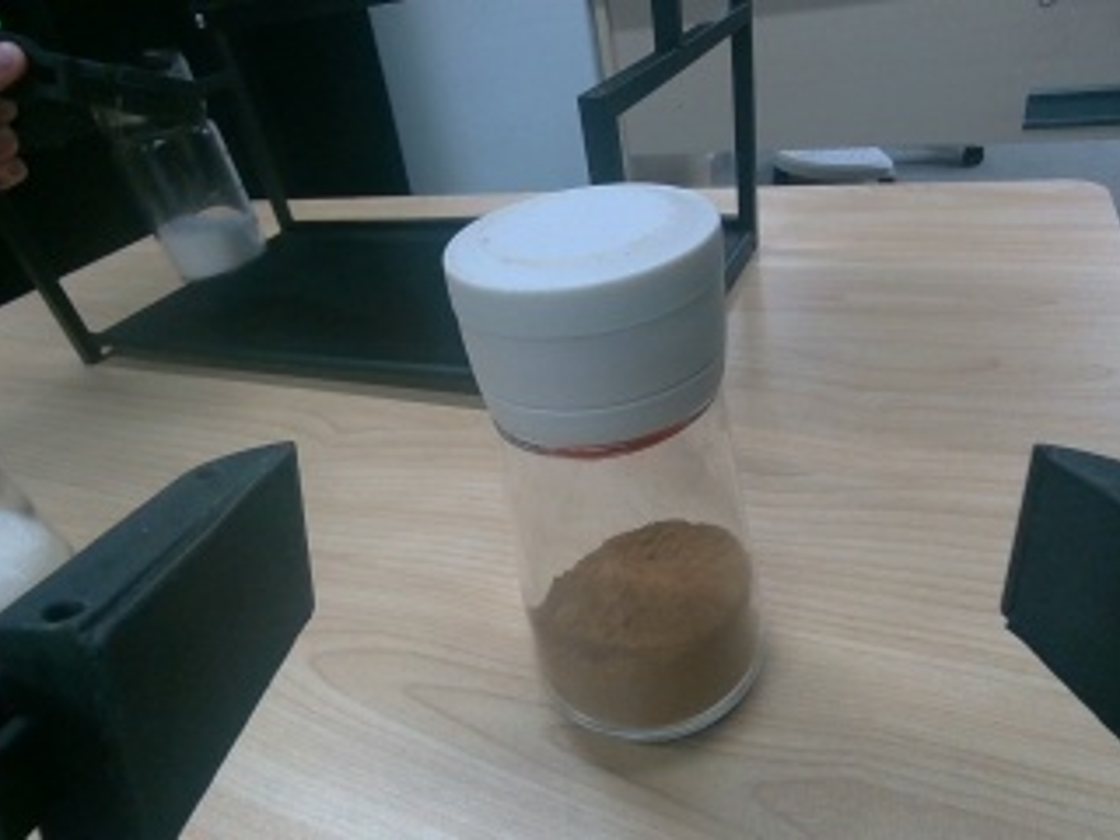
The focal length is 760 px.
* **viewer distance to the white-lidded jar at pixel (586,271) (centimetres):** 13.0
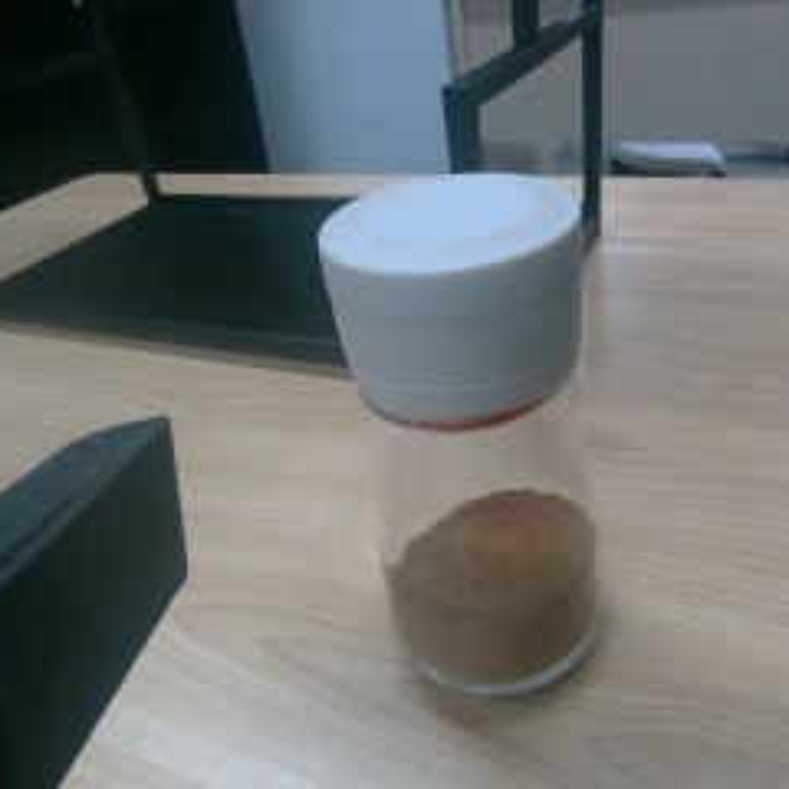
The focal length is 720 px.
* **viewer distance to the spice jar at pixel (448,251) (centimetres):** 13.1
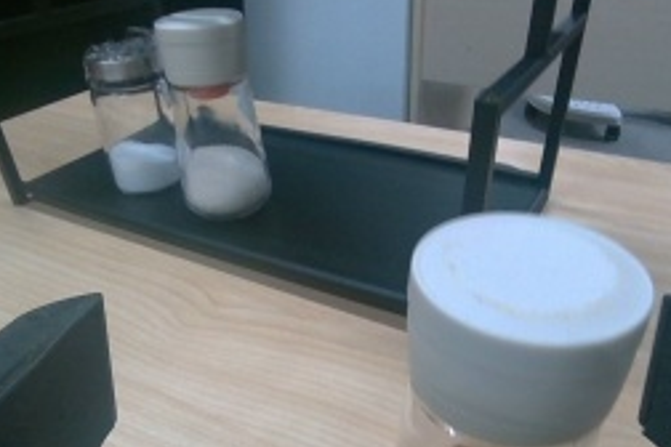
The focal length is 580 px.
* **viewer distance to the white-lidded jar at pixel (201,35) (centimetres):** 37.1
